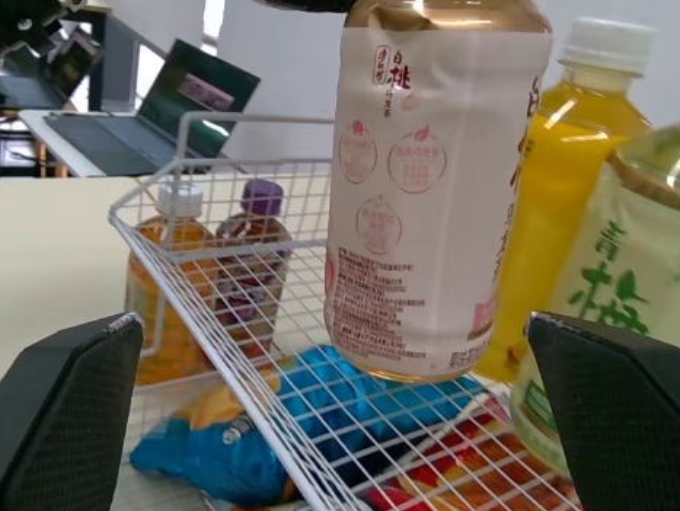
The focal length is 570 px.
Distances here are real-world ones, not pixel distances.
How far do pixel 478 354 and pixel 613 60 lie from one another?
130mm

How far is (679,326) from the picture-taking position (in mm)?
196

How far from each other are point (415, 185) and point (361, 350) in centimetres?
6.3

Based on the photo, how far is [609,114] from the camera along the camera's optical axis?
237 millimetres

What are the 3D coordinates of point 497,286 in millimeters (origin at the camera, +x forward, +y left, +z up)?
(200, -54, -11)

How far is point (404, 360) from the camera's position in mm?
196

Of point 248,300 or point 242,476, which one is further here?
point 248,300

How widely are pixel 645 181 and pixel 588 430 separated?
13.4cm

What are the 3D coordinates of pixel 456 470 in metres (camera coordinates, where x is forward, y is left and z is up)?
(0.310, -0.063, -0.117)

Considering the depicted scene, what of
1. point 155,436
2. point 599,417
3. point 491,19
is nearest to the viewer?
point 599,417

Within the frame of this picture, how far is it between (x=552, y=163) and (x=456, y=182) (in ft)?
0.259

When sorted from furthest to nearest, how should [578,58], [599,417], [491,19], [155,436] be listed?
[155,436] → [578,58] → [491,19] → [599,417]

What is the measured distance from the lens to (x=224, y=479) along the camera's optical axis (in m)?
0.272

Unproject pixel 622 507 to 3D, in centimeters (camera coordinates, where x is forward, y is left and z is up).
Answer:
(7.7, -3.8, -3.4)

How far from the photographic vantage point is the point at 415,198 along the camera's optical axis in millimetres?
178

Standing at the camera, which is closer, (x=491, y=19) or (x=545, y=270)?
(x=491, y=19)

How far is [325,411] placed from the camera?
1.005ft

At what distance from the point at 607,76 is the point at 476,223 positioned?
0.344 feet

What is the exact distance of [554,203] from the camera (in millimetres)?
239

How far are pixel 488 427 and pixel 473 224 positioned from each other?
0.198 metres

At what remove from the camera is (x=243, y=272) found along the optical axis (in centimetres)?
40.7

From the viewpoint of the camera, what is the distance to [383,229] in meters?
0.185

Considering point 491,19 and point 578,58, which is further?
point 578,58
